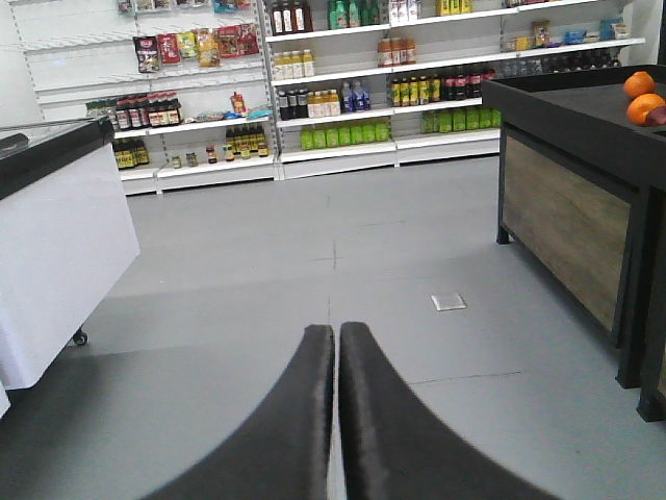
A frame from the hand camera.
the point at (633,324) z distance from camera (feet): 4.4
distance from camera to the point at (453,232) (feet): 8.5
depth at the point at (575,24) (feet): 12.7
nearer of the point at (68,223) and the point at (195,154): point at (68,223)
